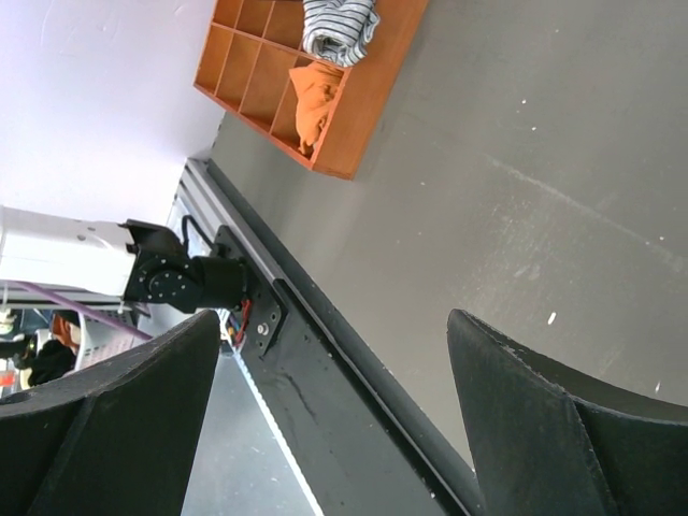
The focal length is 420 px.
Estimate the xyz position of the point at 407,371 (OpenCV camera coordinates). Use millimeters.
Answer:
(51, 87, 335)

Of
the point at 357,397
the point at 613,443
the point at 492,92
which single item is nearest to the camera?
the point at 613,443

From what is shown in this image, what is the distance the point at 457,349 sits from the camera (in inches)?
5.40

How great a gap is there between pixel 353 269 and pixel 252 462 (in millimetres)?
272

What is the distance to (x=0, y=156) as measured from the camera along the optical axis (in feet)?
1.94

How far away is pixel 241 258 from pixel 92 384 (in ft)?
1.49

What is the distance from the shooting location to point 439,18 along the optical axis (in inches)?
13.43

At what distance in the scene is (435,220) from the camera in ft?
1.08

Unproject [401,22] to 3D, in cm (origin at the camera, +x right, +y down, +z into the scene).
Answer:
(4.7, -19.7, 34.4)

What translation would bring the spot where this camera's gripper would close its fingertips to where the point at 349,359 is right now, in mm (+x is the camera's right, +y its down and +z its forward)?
(9, 72, 249)

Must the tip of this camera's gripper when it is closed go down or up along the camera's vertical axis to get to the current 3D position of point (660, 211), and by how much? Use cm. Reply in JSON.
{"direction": "up", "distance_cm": 4.7}

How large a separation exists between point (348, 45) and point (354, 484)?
363 millimetres

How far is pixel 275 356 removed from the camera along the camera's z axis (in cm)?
46.5

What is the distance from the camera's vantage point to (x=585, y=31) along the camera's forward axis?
256 mm

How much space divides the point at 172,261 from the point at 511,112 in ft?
1.11

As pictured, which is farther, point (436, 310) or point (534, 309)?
point (436, 310)

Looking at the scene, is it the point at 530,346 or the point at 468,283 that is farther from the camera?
the point at 468,283

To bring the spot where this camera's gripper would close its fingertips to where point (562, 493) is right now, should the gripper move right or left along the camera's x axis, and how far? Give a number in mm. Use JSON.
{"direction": "right", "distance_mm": 42}

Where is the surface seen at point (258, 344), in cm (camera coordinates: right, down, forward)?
(-9.8, 9.5, 48.5)

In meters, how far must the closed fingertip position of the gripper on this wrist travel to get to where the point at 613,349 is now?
0.18

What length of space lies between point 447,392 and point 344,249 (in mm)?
163

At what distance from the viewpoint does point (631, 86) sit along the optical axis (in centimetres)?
23.5

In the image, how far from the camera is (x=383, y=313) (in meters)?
0.36

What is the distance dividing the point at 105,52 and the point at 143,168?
0.18m

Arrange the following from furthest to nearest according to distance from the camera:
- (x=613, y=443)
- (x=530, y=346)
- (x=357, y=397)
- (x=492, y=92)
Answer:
(x=357, y=397)
(x=492, y=92)
(x=530, y=346)
(x=613, y=443)

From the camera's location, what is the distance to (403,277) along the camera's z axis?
34.8cm

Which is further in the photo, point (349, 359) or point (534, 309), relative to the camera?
point (349, 359)
